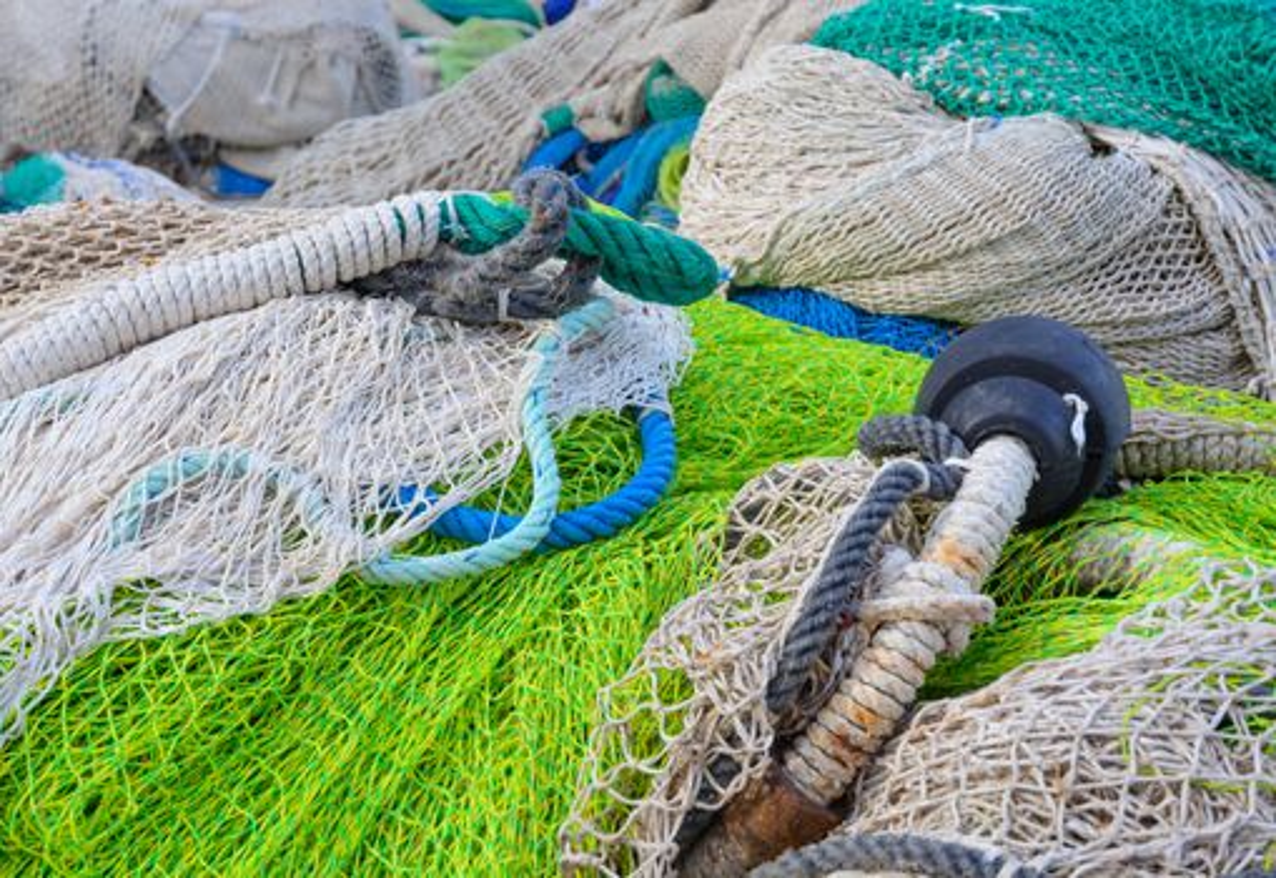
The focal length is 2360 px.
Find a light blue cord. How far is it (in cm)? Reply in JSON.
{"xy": [317, 505], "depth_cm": 176.5}
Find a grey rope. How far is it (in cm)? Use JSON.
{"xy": [863, 540], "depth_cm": 166.6}
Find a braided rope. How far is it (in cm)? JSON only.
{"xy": [916, 620], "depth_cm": 163.1}
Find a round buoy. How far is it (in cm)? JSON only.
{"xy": [1036, 405], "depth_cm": 176.7}
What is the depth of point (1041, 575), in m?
1.812
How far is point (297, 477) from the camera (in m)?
1.775
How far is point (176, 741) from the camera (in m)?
1.686
